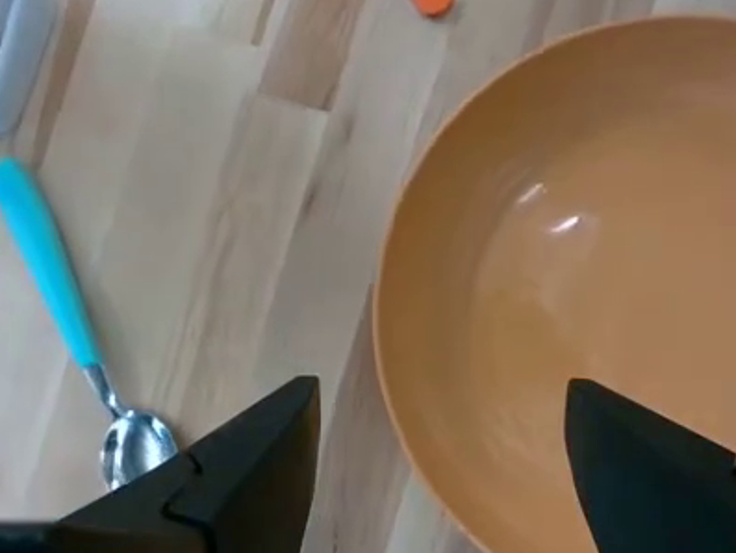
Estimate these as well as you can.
Operator: The gripper must shift which way to line up with the teal-handled spoon @ (63, 318), left or right?
Robot: left
